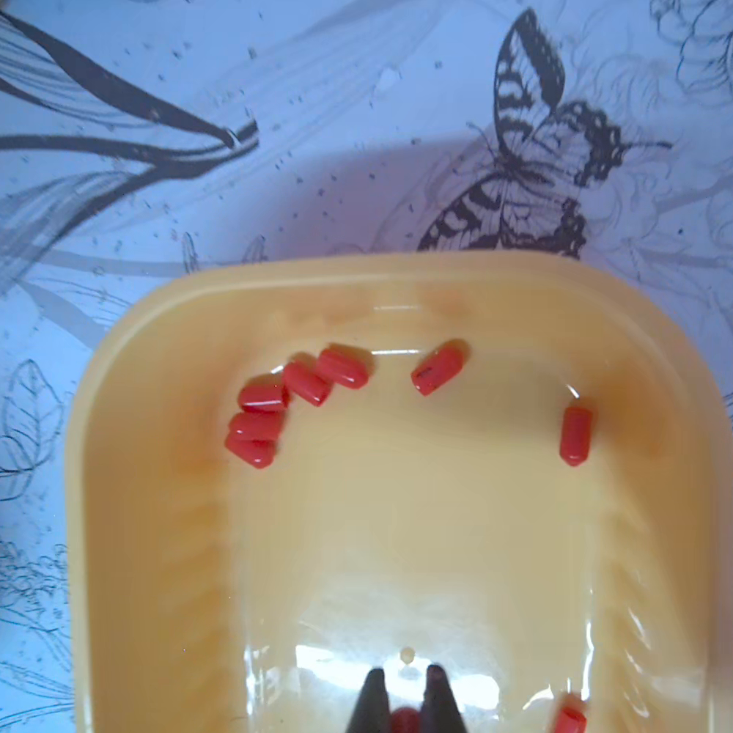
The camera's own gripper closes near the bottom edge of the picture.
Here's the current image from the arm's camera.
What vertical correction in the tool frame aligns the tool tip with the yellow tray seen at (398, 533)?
3.1 cm down
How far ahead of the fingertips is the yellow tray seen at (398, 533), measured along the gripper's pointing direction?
8.5 cm
